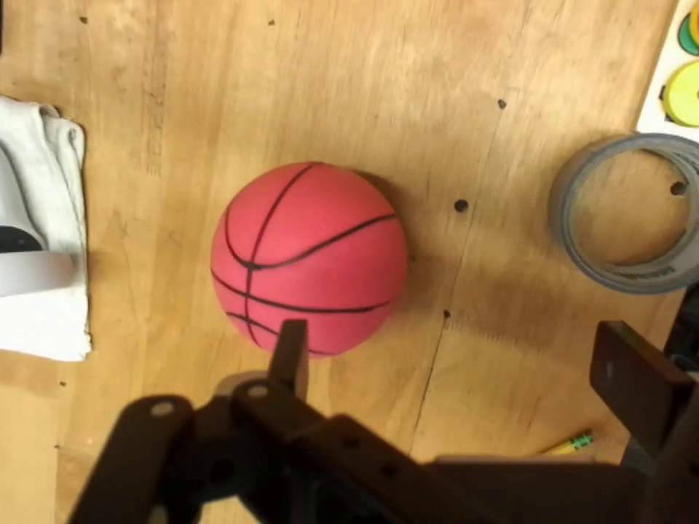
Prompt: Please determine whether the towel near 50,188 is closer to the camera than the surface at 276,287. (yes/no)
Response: no

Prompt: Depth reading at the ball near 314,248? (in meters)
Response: 0.263

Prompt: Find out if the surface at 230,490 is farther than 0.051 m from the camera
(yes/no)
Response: yes

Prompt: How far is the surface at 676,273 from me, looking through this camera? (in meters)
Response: 0.307

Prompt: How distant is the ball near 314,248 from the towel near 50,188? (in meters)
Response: 0.265

